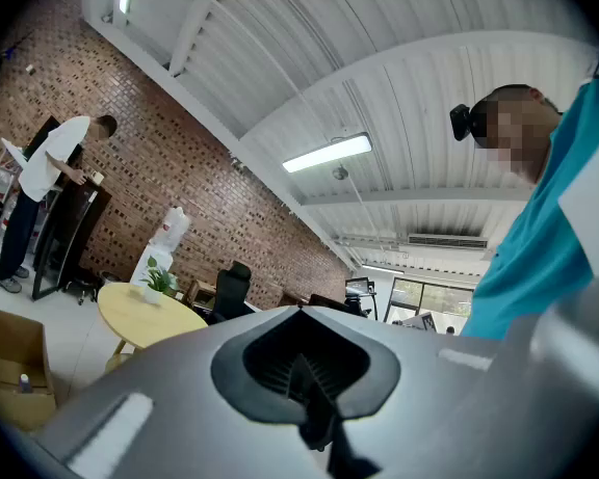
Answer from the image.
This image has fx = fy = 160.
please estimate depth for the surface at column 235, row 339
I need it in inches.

The surface at column 235, row 339 has a depth from the camera of 2.7 inches.

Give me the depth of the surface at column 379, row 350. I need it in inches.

The surface at column 379, row 350 is at a depth of 2.4 inches.

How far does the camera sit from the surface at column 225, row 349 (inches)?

The picture puts the surface at column 225, row 349 at a depth of 2.4 inches.

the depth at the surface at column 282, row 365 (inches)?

Relative to the camera, the surface at column 282, row 365 sits at a depth of 3.5 inches.

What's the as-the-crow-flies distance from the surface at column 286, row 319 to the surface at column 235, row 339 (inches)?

A straight line from the surface at column 286, row 319 to the surface at column 235, row 339 would be 1.4 inches long.

